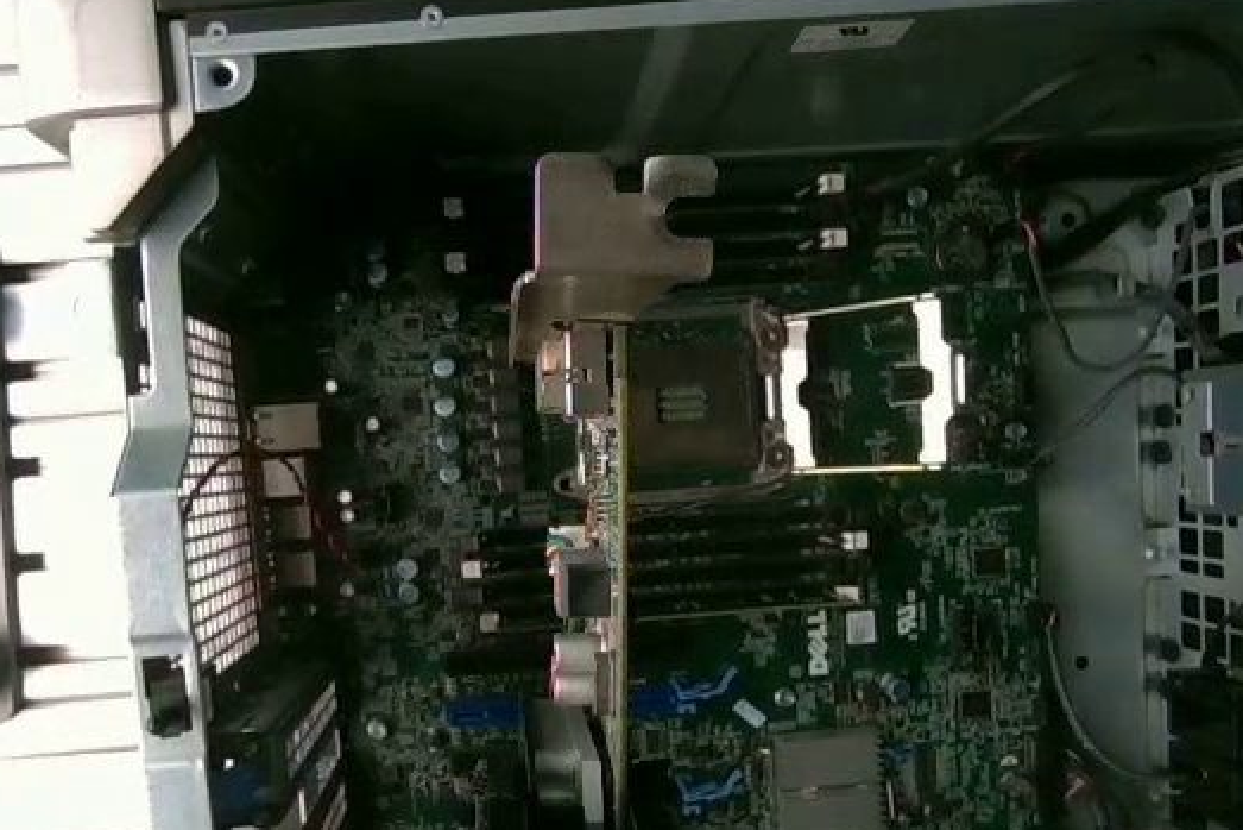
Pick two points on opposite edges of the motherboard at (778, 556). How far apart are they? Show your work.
Real size ≈ 28.9 cm
Edge pixels: (320, 601), (1034, 532)
Apparent size = sqrt((1034 - 320)^2 + (601 - 532)^2) = 717 px
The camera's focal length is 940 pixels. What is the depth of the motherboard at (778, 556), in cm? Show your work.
Depth = focal length * real size / apparent size = 940 * 28.9 / 717 = 37.9 cm
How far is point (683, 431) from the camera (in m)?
0.369
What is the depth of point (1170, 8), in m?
0.239
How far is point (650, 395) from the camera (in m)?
0.369
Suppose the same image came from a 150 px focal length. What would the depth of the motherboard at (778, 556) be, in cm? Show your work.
Depth = focal length * real size / apparent size = 150 * 28.9 / 717 = 6.0 cm
